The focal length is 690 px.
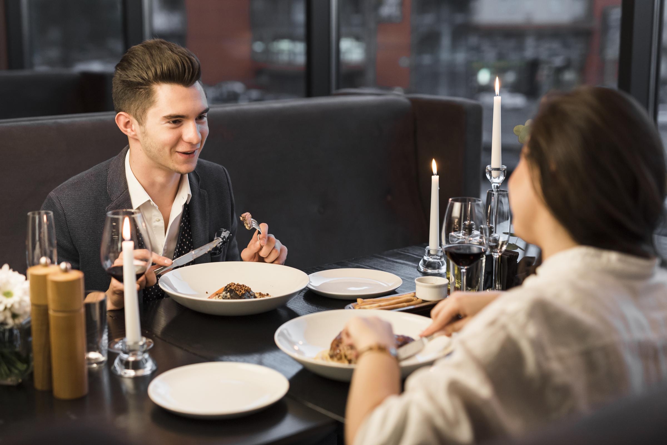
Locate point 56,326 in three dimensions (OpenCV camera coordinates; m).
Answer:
(-0.43, 0.16, 1.08)

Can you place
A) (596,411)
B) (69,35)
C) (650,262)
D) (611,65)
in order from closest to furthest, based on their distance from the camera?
1. (596,411)
2. (650,262)
3. (611,65)
4. (69,35)

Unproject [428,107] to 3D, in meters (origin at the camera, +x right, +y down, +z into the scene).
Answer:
(0.44, -0.54, 3.24)

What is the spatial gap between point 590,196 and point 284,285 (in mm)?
930

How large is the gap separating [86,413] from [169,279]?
0.57 m

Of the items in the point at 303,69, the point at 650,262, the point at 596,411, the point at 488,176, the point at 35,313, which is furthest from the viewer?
the point at 303,69

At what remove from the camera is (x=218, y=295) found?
4.91 feet

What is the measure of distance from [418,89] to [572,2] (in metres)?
1.04

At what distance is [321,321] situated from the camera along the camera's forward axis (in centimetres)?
136

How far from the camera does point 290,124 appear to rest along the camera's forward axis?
2879 mm

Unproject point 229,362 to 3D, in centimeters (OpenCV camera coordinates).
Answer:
(-18, 24, 118)

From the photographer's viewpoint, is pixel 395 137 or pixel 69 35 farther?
pixel 69 35

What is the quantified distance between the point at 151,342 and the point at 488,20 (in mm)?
2920

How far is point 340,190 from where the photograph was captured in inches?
121

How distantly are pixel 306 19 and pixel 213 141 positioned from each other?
1643 mm

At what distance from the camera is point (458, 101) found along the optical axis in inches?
122

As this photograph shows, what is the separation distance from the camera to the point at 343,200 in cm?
310

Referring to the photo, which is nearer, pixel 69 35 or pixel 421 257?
pixel 421 257

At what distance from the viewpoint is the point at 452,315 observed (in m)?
1.23

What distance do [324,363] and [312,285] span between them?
0.57 meters

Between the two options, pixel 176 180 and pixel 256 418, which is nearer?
pixel 256 418

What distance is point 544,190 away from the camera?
2.93ft

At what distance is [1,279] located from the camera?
3.66 ft
